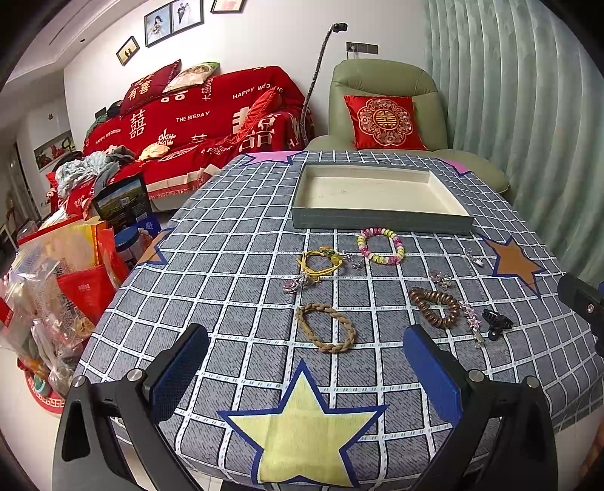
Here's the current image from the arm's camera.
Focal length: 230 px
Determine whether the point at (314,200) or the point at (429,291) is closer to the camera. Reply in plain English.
In the depth comparison of the point at (314,200) and the point at (429,291), the closer one is the point at (429,291).

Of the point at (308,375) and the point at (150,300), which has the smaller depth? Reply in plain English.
Of the point at (308,375) and the point at (150,300), nearest the camera position is the point at (308,375).

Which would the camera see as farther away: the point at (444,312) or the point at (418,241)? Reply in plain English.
Of the point at (444,312) and the point at (418,241), the camera is farther from the point at (418,241).

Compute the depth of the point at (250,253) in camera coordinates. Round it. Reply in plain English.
Judging by eye, the point at (250,253) is 31 cm from the camera.

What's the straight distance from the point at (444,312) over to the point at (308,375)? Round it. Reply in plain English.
The actual distance between the point at (444,312) and the point at (308,375) is close to 16 cm.

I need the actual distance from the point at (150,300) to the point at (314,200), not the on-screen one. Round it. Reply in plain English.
Measured point to point, the point at (150,300) and the point at (314,200) are 31 cm apart.

